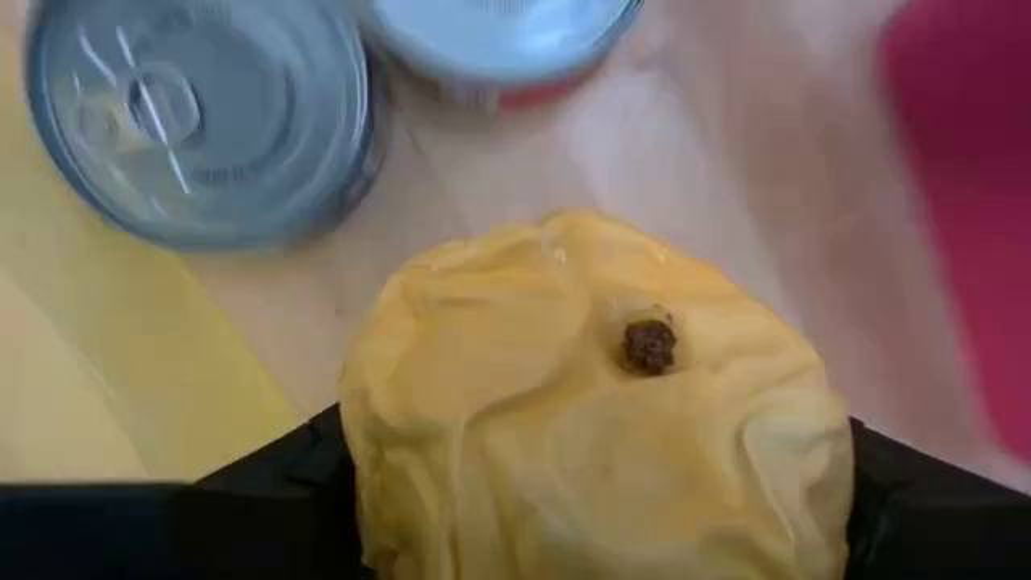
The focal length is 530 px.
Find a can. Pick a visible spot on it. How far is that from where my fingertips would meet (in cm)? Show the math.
Where the fingertips would meet: pixel (567, 382), depth ≈ 10.9 cm
Can: pixel (202, 97), depth ≈ 13.5 cm
Forward = object depth − fingertip depth = 13.5 − 10.9 = 2.6 cm
Right of the fingertips ≈ -9.2 cm
Down from the fingertips ≈ -6.9 cm
Straight-line distance = √(forward² + right² + down²) = √(2.6² + (-9.2)² + (-6.9)²) = 11.8 cm
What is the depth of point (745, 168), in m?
0.171
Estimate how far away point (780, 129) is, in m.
0.169
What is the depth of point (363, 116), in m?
0.136
